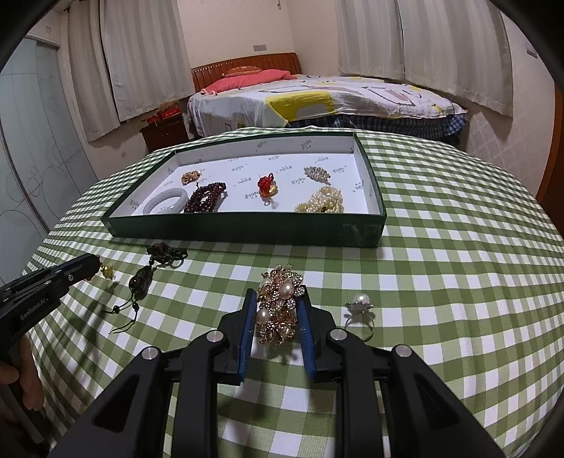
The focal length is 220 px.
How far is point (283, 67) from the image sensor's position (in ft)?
6.796

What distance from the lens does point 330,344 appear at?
0.070 m

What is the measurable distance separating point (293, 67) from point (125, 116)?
2.106 metres

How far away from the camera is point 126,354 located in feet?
0.401

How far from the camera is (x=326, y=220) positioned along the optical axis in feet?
0.505

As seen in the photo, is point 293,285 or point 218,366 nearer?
point 218,366

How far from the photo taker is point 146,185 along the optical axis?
30.0 centimetres

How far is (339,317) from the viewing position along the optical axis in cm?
13.0

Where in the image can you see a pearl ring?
[359,304]

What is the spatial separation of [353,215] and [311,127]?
44.6 centimetres

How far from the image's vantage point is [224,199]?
0.252 meters

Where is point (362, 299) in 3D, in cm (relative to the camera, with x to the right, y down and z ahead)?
(5.3, 3.5, 12.1)

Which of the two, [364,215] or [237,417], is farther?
[364,215]

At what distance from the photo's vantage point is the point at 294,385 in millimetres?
103

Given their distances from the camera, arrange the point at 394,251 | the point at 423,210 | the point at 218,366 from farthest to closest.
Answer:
the point at 423,210
the point at 394,251
the point at 218,366

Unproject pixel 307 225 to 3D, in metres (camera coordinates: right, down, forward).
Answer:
(0.025, -0.012, 0.161)

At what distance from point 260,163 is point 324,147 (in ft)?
0.338

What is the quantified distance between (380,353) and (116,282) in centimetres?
23.6
